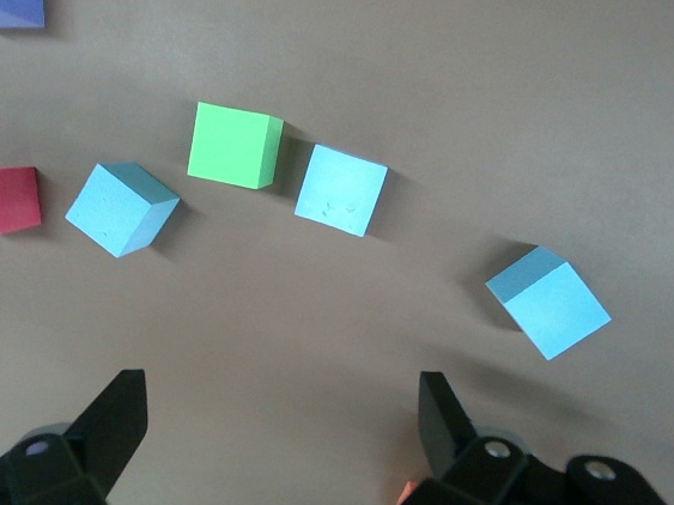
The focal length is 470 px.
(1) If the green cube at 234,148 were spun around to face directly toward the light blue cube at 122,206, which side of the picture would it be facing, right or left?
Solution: left
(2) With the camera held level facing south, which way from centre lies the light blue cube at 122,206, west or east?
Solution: east
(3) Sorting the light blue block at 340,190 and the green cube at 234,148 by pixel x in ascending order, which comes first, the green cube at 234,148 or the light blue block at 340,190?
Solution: the green cube
